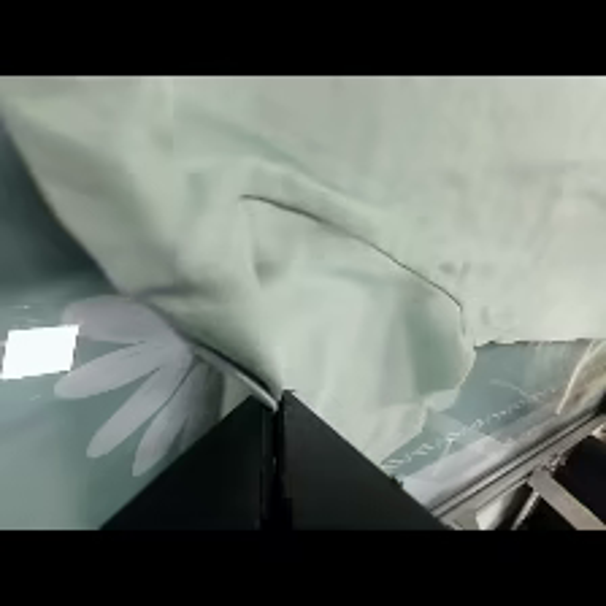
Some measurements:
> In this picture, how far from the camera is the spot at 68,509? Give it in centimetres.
20.1
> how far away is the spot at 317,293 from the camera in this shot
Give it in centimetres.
23.9
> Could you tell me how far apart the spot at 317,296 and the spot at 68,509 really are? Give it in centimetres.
11.1
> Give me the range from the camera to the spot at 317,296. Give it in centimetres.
24.0
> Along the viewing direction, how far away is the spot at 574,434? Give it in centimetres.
65.6
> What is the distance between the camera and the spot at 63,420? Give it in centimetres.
18.4
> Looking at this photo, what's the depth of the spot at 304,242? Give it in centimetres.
22.1
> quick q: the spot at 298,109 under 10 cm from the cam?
no
